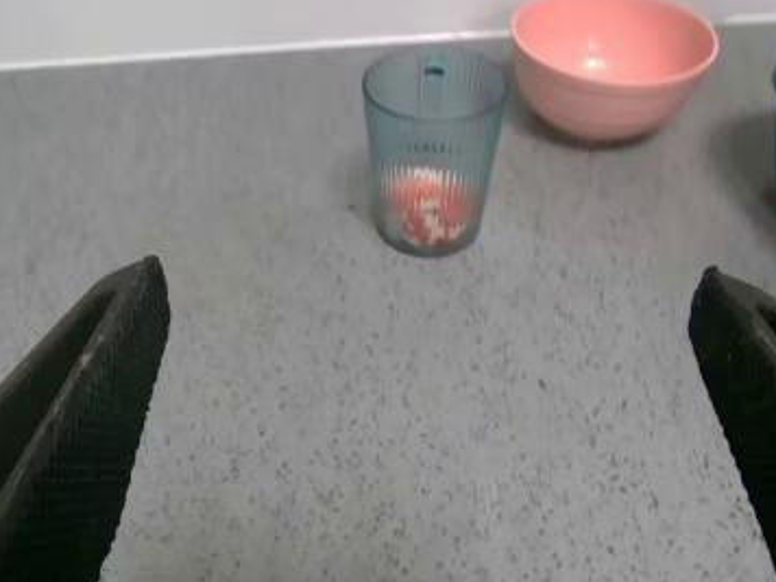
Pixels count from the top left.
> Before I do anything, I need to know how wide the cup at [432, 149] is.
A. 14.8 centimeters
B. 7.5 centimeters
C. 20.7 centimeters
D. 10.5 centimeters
B.
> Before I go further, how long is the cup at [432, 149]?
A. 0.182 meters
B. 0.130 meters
B.
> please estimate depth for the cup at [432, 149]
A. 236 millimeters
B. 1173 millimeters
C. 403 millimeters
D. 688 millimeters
C.
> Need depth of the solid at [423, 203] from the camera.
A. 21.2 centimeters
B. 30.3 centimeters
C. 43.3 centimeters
C.
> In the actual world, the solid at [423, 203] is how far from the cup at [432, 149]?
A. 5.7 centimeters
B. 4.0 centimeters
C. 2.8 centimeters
B.
